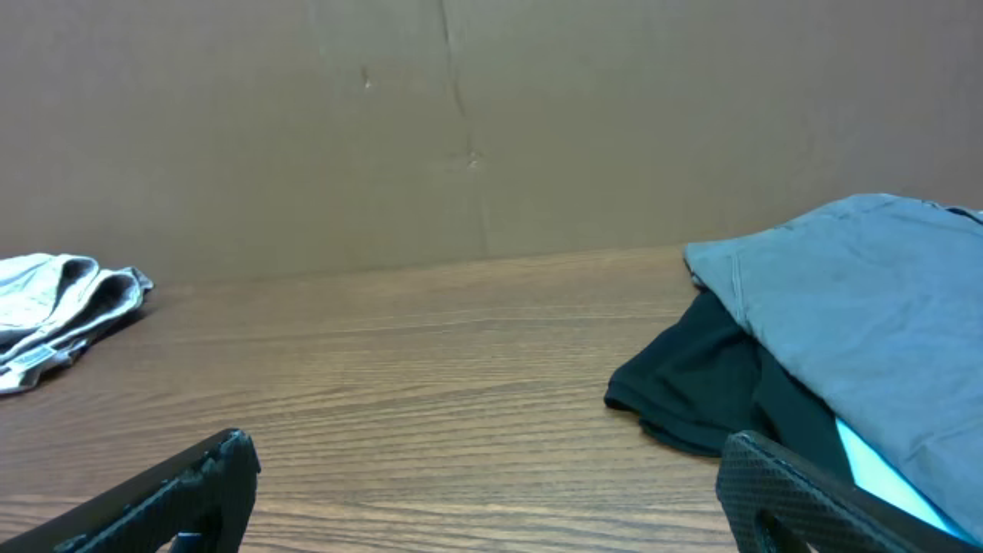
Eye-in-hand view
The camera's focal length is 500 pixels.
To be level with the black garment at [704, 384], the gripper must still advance 21 cm.
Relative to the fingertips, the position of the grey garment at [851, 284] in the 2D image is higher.
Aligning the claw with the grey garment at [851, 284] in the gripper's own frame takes 29 cm to the right and 10 cm down.
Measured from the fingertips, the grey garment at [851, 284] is 42 cm away.
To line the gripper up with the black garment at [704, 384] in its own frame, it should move 15 cm to the right and 14 cm down.
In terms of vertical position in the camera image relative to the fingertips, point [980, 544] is further down.
